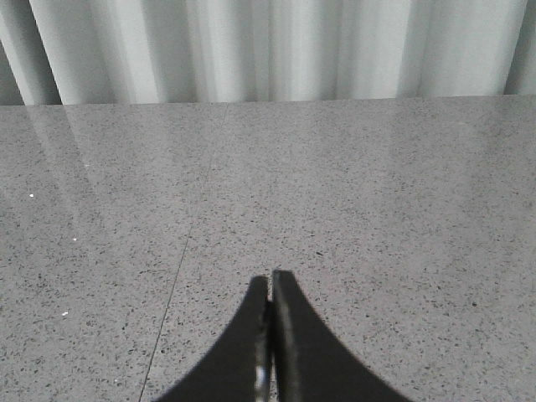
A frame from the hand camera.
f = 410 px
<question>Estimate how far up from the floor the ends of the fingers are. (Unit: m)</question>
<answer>around 0.166 m</answer>
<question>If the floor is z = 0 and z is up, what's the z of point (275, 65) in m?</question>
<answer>around 0.052 m</answer>
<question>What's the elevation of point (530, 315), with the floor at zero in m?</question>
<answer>around 0.000 m</answer>
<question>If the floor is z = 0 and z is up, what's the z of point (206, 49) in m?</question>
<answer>around 0.080 m</answer>
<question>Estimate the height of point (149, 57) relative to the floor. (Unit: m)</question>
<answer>around 0.077 m</answer>
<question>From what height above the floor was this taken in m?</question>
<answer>around 0.258 m</answer>
